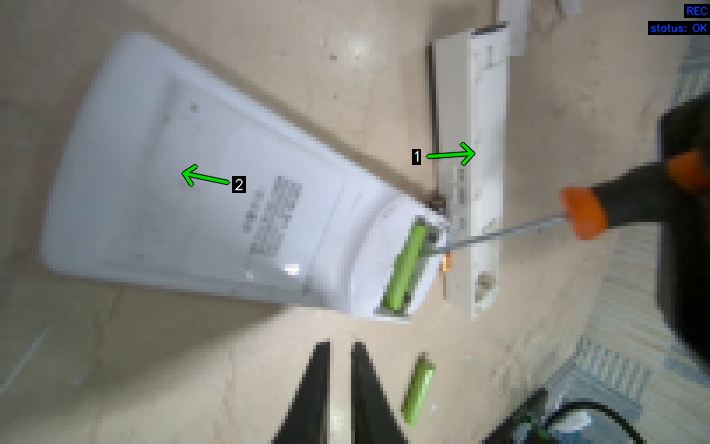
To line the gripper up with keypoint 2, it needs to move 4 centimeters to the left.
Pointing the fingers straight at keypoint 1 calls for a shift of 6 centimeters to the right and 6 centimeters up.
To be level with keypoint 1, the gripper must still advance 5 centimeters.
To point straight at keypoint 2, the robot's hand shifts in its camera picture up.
